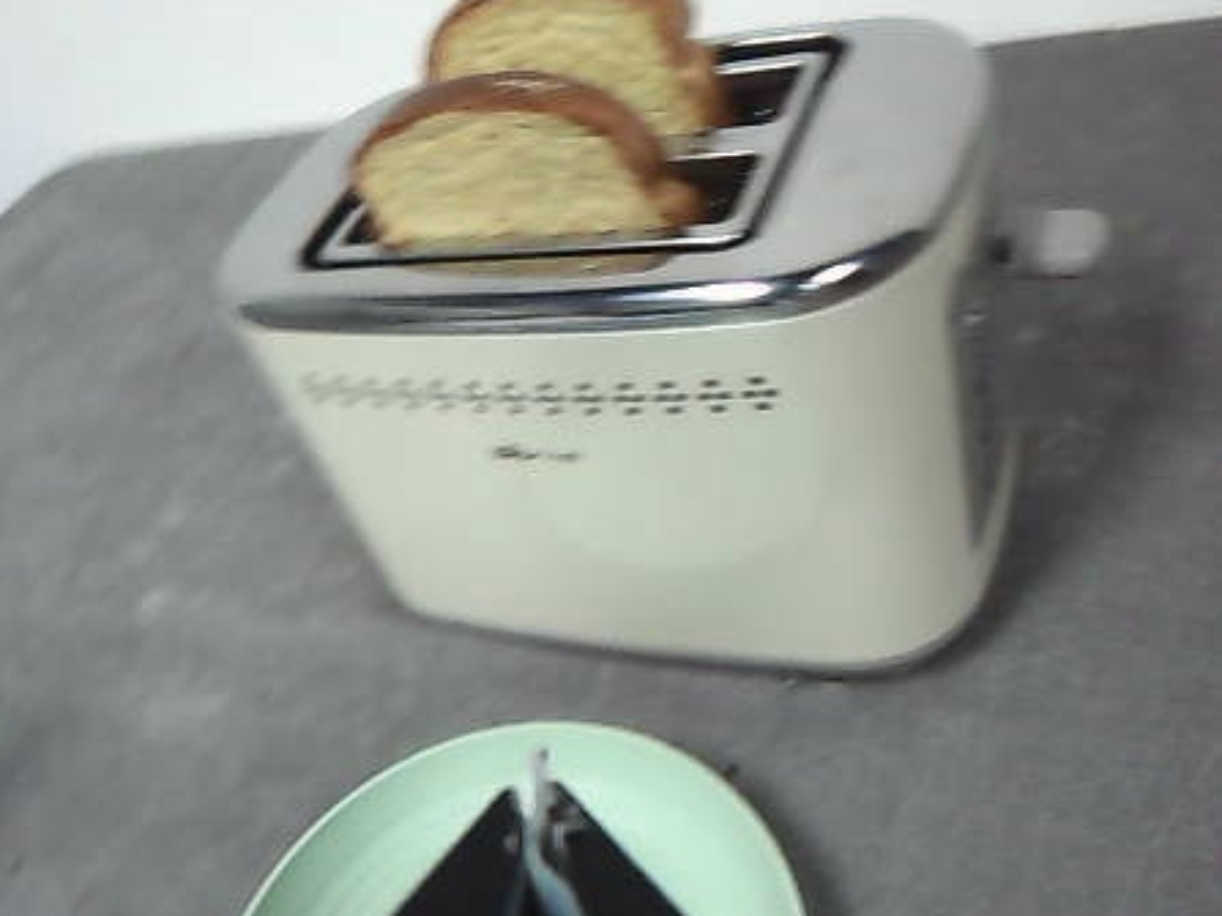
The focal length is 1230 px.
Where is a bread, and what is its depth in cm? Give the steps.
Position in the image: (515, 173)
Endpoints: (352, 164), (661, 147)
Size in the image = √((661 - 352)² + (164 - 147)²) = 309 px
Real size ≈ 9.9 cm
Depth = focal length · real size / size in the image = 1230 · 9.9 / 309 = 39.4 cm
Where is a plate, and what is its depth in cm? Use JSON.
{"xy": [693, 846], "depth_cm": 41.6}
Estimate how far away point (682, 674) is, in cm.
48.0
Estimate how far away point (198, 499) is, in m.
0.66
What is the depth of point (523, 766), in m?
0.45
